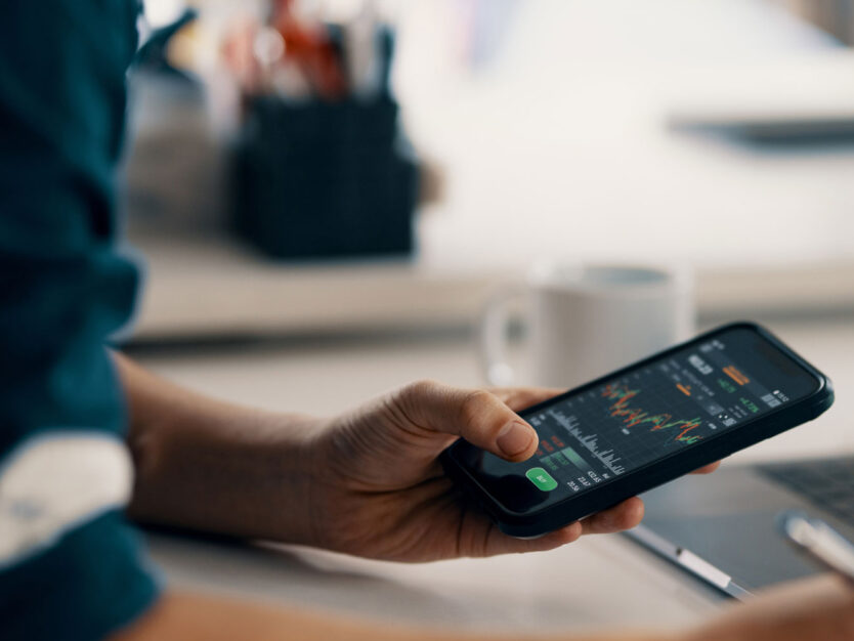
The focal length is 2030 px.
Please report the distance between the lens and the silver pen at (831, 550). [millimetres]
That's 672 millimetres.
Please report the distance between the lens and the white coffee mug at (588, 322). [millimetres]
That's 1028 millimetres.
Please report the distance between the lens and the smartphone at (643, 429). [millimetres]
That's 851 millimetres.
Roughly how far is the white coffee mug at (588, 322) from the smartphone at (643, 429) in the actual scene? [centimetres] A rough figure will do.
Close to 19 centimetres.
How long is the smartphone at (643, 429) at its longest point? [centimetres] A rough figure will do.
Around 15 centimetres, longest side.
